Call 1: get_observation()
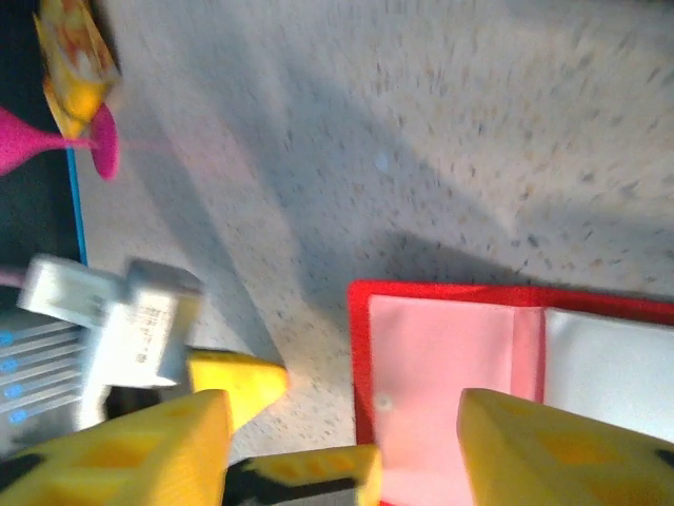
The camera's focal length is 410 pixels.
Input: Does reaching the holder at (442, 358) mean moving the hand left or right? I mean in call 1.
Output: Right.
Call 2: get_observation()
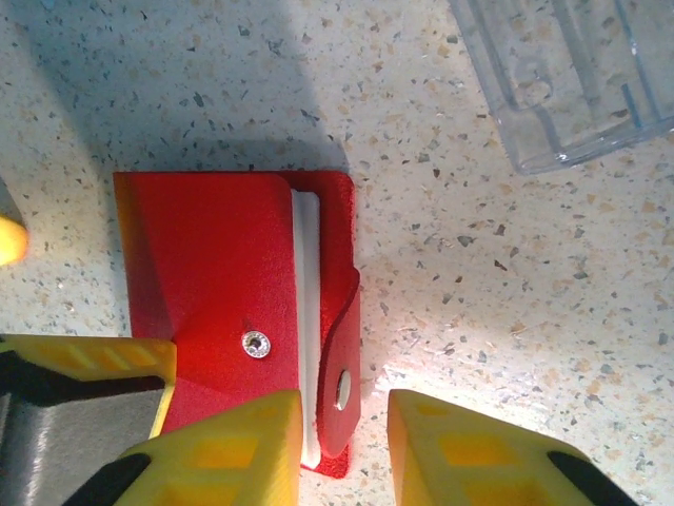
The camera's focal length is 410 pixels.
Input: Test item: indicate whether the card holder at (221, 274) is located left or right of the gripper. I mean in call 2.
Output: Left.
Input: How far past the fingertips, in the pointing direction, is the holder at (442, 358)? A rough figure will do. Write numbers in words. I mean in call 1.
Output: Sixty millimetres.
